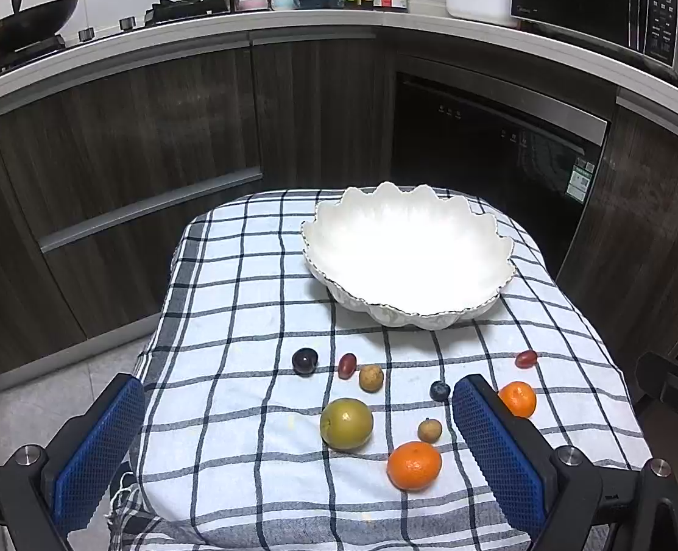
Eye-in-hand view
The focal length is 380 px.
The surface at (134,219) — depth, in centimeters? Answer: Estimated at 77.1cm.
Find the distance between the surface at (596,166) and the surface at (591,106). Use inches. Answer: About 4.5in.
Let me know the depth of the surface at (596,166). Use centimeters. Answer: 56.4cm or so.
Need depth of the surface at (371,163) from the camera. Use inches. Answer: Depth: 43.6in.
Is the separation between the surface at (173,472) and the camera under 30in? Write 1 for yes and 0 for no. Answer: 1
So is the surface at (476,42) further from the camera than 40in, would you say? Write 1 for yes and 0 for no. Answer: 0
